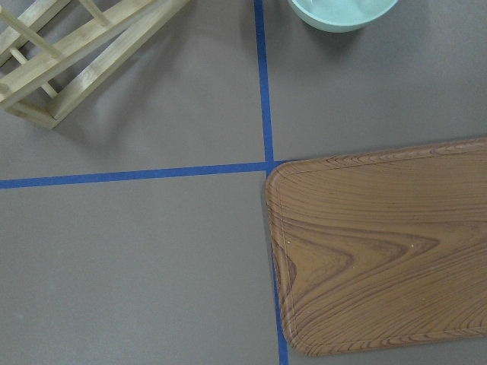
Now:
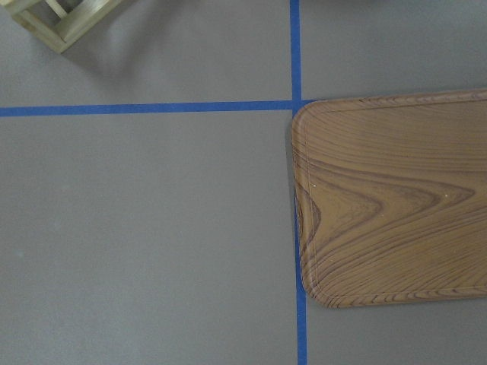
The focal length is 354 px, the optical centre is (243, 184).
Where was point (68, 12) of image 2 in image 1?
[59, 92]
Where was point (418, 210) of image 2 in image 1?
[386, 260]
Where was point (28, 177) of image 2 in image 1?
[25, 243]
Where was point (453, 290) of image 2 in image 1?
[425, 335]
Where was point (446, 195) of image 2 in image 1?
[412, 246]
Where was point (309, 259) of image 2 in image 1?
[287, 311]
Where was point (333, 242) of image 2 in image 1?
[309, 294]
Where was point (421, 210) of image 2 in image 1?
[390, 260]
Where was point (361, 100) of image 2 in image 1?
[327, 161]
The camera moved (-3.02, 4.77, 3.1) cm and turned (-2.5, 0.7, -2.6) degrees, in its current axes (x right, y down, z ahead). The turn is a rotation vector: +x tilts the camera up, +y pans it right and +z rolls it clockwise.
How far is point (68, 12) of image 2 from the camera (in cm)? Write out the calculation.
Same point in image 1: (59, 92)
Lens distortion: small
Without the rotation = (59, 92) rotated by (2.5, -0.7, 2.6) degrees = (56, 66)
Shift in y = 66 - 12 = 54 px
Pixels from centre = 66 - 184 = -118 px
Depth = (focal length × move down - pixels from centre × move ahead) / shift = (354 × 4.77 - (-118) × 3.1) / 54 = (1688.58 - (-365.8)) / 54 = 2054.38 / 54 = 38.0 cm
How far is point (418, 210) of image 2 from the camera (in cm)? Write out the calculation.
Same point in image 1: (386, 260)
Lens distortion: small
Without the rotation = (386, 260) rotated by (2.5, -0.7, 2.6) degrees = (377, 250)
Shift in x = 377 - 418 = -41 px
Pixels from centre = 377 - 243 = 134 px
Depth = (focal length × move right - pixels from centre × move ahead) / shift = (354 × (-3.02) - 134 × 3.1) / (-41) = (-1069.08 - 415.4) / (-41) = -1484.48 / (-41) = 36.2 cm
